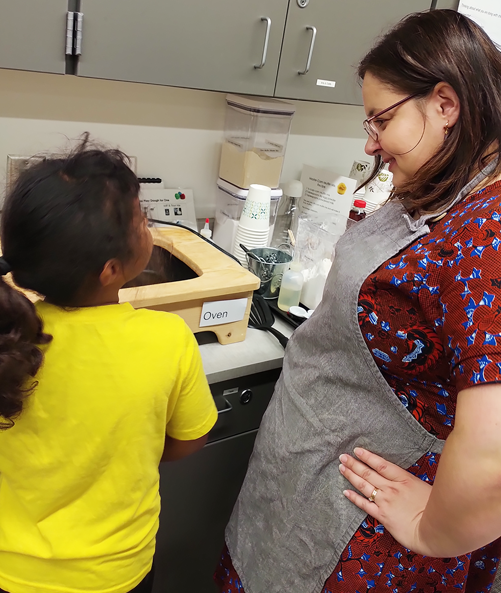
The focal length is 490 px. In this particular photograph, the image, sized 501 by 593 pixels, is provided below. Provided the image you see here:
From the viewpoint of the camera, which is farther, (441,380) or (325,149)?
(325,149)

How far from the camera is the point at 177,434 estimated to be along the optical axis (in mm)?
756

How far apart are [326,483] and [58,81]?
116 centimetres

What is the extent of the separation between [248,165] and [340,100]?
1.07 feet

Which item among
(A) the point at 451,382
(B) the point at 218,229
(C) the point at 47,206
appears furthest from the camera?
(B) the point at 218,229

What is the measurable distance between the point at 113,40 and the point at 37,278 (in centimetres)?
58

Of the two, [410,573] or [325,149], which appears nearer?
[410,573]

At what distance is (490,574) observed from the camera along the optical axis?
2.91 feet

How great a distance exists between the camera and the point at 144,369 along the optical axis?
0.64m

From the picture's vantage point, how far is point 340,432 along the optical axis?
2.63 feet

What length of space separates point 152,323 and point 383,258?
1.13ft

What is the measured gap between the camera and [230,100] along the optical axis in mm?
1516

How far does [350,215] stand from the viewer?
1714mm

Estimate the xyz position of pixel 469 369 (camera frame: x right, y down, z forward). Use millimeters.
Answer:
(239, 80, 538)

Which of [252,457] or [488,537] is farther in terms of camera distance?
[252,457]

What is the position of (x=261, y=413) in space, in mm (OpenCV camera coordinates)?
(27, 285, 1194)

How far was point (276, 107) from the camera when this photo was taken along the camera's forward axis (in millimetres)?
1480

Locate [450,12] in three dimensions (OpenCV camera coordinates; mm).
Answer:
(310, -441, 767)

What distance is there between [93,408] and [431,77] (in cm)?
66

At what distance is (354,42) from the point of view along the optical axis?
4.13 feet

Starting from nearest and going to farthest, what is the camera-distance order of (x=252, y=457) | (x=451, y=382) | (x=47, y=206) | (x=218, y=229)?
1. (x=47, y=206)
2. (x=451, y=382)
3. (x=252, y=457)
4. (x=218, y=229)

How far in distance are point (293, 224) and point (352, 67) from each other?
0.58m

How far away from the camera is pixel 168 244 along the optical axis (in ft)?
3.87
